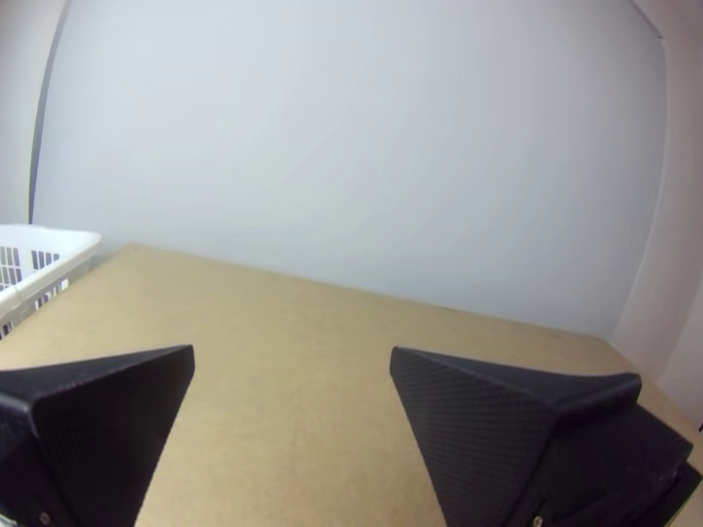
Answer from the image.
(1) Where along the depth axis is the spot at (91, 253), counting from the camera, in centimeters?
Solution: I'd estimate 37.2 centimeters.
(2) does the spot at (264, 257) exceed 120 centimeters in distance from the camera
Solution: No.
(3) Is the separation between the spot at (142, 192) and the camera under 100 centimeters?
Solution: Yes.
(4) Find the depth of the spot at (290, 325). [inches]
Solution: 16.1 inches or so.
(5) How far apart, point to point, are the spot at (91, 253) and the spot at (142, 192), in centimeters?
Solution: Around 25.8 centimeters, point to point.
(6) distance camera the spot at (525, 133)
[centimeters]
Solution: Looks like 67.2 centimeters.
